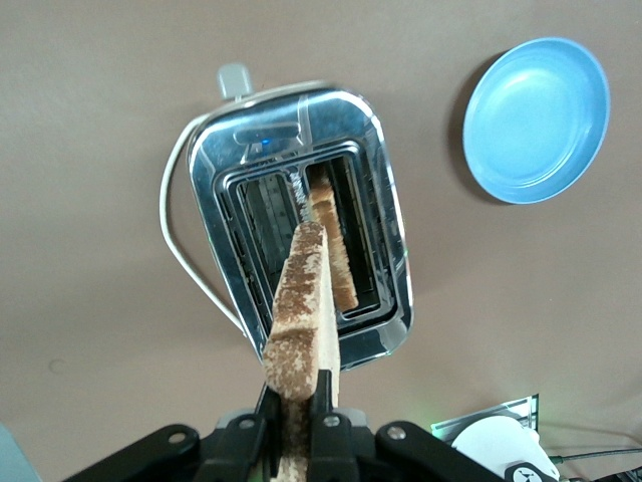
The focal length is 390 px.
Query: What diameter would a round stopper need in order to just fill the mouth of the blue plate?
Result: Around 187 mm
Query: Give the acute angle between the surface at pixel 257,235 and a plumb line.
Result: Around 73 deg
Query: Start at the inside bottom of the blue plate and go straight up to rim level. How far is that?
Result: Around 15 mm
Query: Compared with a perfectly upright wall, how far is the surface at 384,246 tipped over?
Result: Around 82 deg
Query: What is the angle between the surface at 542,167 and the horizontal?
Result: Around 2 deg
